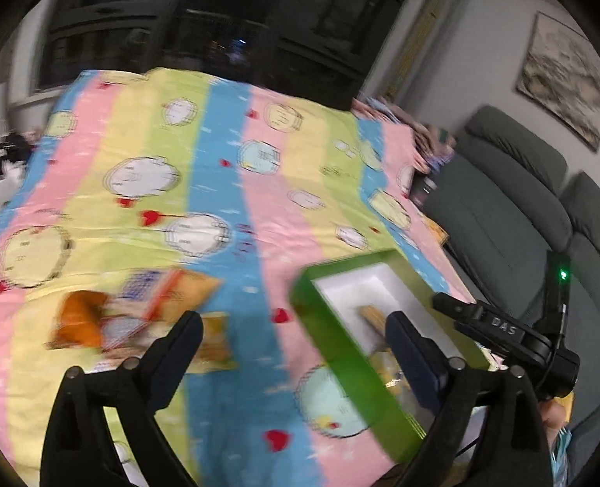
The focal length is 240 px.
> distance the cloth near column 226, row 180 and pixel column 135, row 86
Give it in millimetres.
373 mm
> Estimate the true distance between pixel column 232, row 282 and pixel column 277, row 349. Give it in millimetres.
109 mm
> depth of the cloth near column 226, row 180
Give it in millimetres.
503 mm
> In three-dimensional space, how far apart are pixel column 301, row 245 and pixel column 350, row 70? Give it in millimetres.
1340 mm
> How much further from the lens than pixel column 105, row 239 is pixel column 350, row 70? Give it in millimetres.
894 mm
